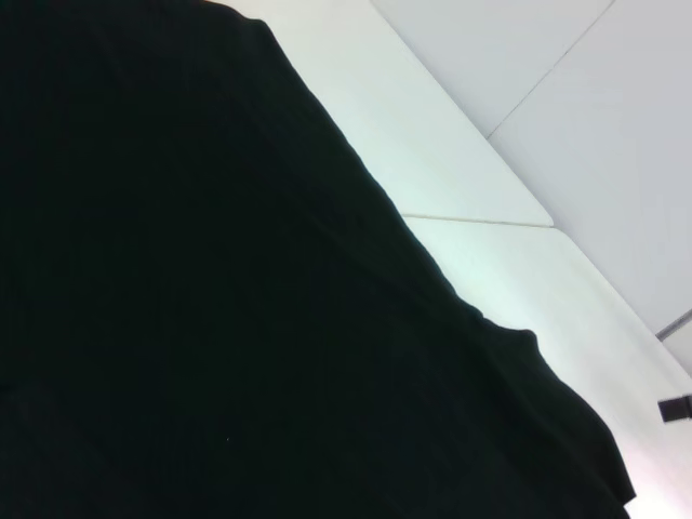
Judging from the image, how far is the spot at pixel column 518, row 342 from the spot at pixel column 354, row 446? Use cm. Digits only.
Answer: 26.0
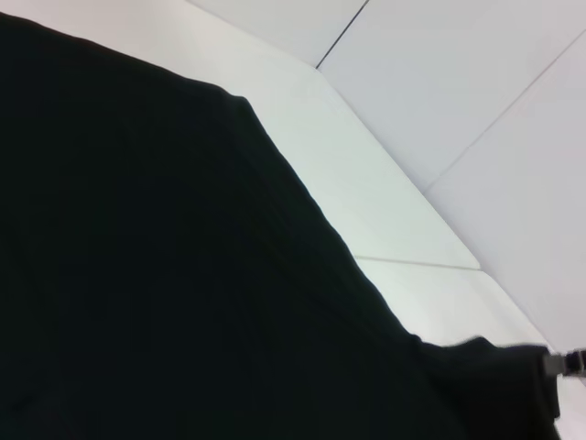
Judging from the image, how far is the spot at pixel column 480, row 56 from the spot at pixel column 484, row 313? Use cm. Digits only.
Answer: 44.1
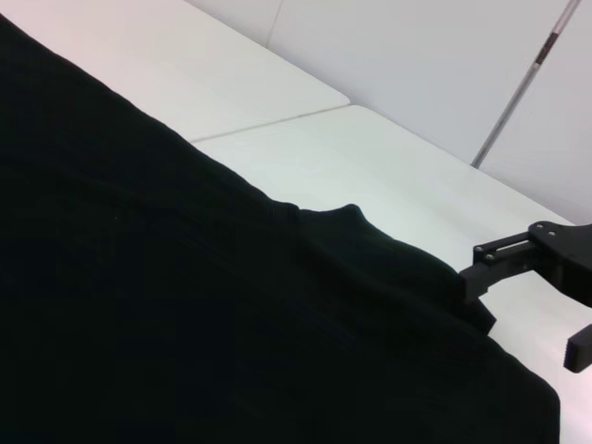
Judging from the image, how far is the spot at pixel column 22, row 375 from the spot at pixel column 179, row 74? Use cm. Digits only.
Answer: 46.6
